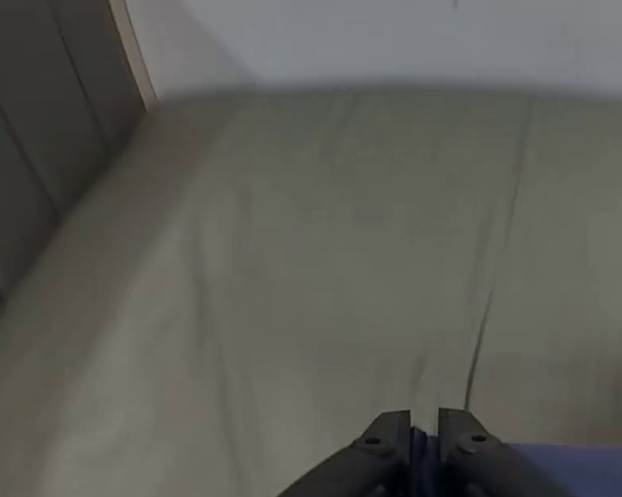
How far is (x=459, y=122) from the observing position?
2.039ft

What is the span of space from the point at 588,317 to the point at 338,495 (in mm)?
390

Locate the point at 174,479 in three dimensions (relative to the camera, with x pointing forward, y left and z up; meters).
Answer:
(0.351, 0.124, -0.193)

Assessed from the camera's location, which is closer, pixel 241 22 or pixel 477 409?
pixel 477 409

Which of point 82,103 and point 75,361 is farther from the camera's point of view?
point 82,103

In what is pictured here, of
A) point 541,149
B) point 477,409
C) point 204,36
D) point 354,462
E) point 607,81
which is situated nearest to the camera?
point 354,462

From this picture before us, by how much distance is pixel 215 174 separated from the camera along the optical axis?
631 mm

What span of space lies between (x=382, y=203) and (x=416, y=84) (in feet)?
1.012

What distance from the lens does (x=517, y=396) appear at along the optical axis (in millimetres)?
339

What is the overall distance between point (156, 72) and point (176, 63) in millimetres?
58

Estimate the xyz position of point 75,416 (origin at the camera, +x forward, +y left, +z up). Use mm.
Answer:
(408, 243, -165)

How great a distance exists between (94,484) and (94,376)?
0.379 ft

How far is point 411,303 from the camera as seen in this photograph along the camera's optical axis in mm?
426

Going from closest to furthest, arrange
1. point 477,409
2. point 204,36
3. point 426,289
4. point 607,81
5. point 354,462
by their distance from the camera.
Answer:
point 354,462, point 477,409, point 426,289, point 607,81, point 204,36

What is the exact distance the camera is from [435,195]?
1.713 feet

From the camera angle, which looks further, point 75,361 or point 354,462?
point 75,361

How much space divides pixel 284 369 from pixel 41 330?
317mm

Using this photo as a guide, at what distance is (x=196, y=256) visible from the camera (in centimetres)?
52.5

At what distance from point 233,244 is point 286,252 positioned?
6.8 cm

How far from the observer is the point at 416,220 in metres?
0.499

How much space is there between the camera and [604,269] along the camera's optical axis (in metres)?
0.403

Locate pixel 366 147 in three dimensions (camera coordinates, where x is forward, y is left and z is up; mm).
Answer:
(614, -73, 140)

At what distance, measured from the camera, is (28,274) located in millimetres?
570
